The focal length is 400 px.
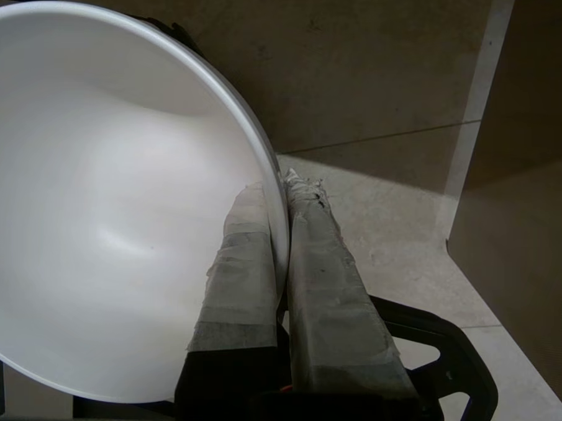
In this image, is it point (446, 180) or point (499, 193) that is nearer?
point (499, 193)

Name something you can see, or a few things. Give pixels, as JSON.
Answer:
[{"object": "dish", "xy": [49, 193]}]

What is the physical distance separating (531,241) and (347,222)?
304 mm

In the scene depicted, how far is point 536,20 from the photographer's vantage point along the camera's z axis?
45.3 cm

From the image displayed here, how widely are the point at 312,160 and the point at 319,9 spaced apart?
0.220 m

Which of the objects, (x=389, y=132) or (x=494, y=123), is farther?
(x=389, y=132)

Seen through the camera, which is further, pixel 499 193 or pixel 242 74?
pixel 242 74

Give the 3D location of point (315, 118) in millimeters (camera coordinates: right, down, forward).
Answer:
(51, -142, 627)

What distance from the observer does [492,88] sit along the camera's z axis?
1.769ft

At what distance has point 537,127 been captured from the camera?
0.409m

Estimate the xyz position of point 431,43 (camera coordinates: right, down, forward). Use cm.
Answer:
(20.9, -23.5, 58.2)

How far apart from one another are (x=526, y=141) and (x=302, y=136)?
1.007ft

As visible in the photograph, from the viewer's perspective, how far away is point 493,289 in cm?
44.5

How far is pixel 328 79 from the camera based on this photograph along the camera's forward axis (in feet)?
2.002

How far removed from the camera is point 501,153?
1.579ft

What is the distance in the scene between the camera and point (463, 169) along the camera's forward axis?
0.623 m

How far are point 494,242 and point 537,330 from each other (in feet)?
0.419

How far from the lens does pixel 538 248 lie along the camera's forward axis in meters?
0.373
